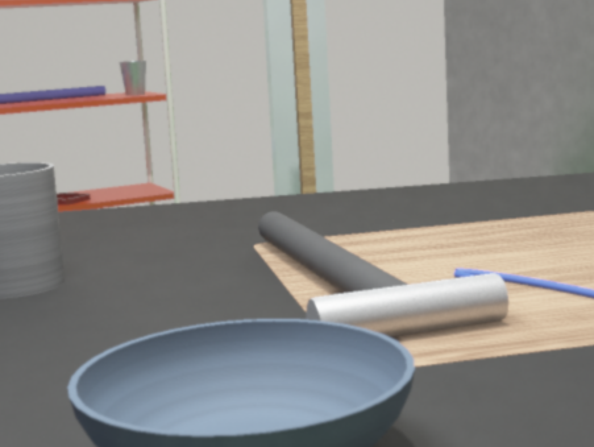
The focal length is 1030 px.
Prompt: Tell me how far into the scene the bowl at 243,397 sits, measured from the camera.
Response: 46.4 cm.

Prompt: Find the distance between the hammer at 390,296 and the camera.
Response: 56.0 cm.

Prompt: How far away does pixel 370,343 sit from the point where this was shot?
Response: 44.9 cm.

